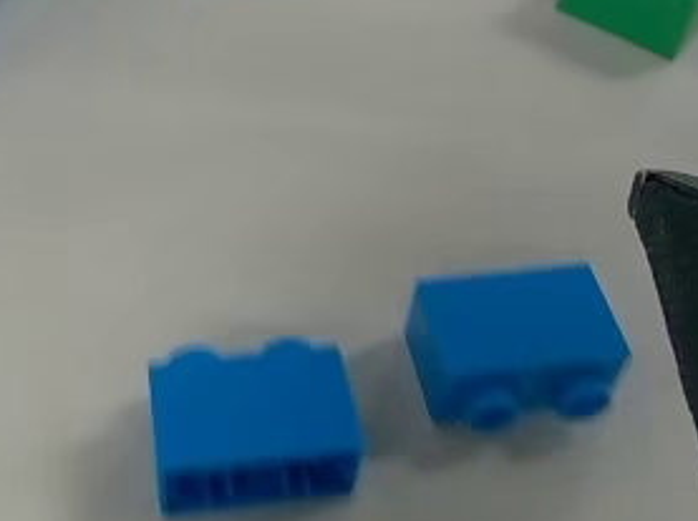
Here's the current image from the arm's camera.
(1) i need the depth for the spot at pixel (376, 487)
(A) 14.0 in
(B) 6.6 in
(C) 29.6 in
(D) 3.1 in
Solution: B
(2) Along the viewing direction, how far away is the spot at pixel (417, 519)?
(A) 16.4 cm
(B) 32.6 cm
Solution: A
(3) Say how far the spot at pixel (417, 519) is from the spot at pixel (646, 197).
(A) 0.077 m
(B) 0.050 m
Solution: A
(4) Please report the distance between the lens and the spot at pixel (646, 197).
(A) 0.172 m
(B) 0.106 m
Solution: B
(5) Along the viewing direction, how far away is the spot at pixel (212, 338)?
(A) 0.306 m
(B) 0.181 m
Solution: B
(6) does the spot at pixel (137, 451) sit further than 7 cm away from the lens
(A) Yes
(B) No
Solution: A
